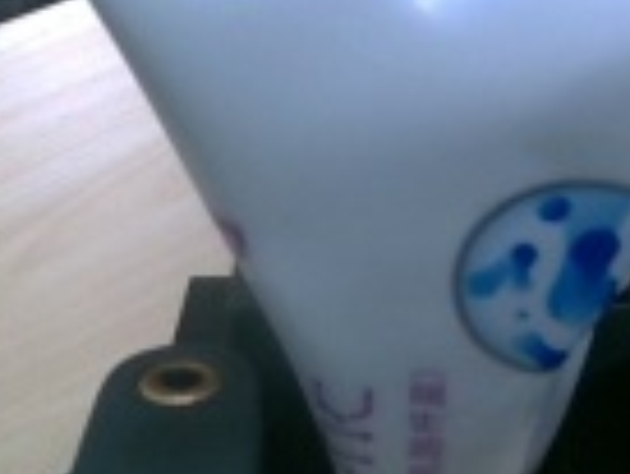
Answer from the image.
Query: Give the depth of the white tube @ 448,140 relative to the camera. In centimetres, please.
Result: 5.8 cm
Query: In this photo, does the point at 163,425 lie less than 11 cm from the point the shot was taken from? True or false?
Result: True
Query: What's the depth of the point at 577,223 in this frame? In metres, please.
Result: 0.061 m
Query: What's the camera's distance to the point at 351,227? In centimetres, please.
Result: 6.3 cm
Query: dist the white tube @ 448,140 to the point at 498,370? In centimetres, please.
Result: 1.9 cm
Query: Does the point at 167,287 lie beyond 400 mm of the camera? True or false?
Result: False
